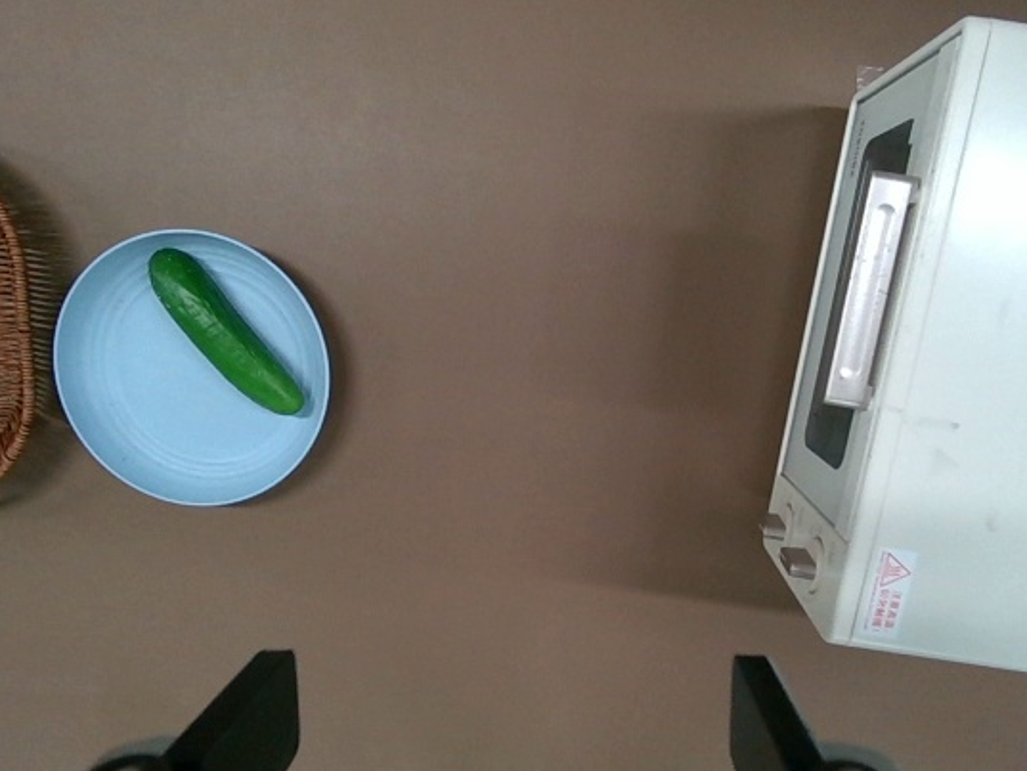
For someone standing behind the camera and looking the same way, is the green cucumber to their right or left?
left
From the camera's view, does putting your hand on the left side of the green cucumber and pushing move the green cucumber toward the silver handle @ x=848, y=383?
yes
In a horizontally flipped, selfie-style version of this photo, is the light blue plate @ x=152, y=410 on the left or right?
right
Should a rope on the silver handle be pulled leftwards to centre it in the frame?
yes
